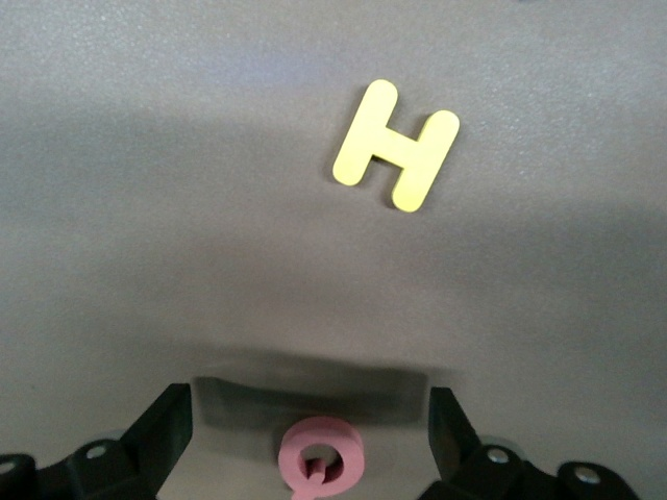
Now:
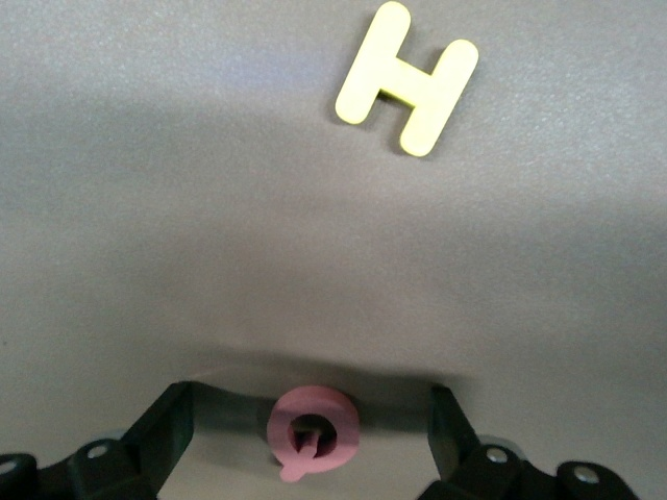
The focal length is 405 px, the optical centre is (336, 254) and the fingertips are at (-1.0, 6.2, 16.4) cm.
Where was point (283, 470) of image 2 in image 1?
[294, 495]
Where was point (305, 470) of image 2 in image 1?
[315, 495]
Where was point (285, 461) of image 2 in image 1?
[295, 487]
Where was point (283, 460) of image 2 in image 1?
[294, 486]
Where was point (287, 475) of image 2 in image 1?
[297, 498]
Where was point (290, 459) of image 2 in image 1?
[300, 485]
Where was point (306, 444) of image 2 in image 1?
[315, 470]
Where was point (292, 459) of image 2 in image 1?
[302, 485]
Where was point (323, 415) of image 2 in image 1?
[329, 444]
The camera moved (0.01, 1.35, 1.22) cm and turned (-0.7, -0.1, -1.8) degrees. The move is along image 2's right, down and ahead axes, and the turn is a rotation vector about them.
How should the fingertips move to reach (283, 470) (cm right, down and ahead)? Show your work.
Match in image 1: (294, 495)
Lens distortion: small
Without the rotation = (294, 495) rotated by (0.7, 0.1, 1.8) degrees = (288, 487)
Parallax in y = 487 - 470 = 17 px
Pixels from centre = 487 - 254 = 233 px
Depth = (focal length · move down - pixels from centre · move ahead) / parallax = (405 · 1.35 - 233 · 1.22) / 17 = (546.75 - 284.26) / 17 = 262.49 / 17 = 15.4 cm
Right of the camera = (x - centre x) · depth / focal length = (283 - 336) · 15.4 / 405 = -2.0 cm
Down from the camera = (y - centre y) · depth / focal length = (470 - 254) · 15.4 / 405 = 8.2 cm
From the fingertips = (right, down, depth) - fingertips = (-2.0, 8.2, 15.4) - (-1.0, 6.2, 16.4) = (-1.0, 2.0, -1.0) cm
Between the fingers? no
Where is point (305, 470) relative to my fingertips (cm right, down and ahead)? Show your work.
Match in image 1: (315, 495)
Lens distortion: small
Without the rotation = (315, 495) rotated by (0.7, 0.1, 1.8) degrees = (308, 488)
Parallax in y = 488 - 470 = 18 px
Pixels from centre = 488 - 254 = 234 px
Depth = (focal length · move down - pixels from centre · move ahead) / parallax = (405 · 1.35 - 234 · 1.22) / 18 = (546.75 - 285.48) / 18 = 261.27 / 18 = 14.5 cm
Right of the camera = (x - centre x) · depth / focal length = (305 - 336) · 14.5 / 405 = -1.1 cm
Down from the camera = (y - centre y) · depth / focal length = (470 - 254) · 14.5 / 405 = 7.7 cm
From the fingertips = (right, down, depth) - fingertips = (-1.1, 7.7, 14.5) - (-1.0, 6.2, 16.4) = (-0.1, 1.5, -1.9) cm
Between the fingers? maybe
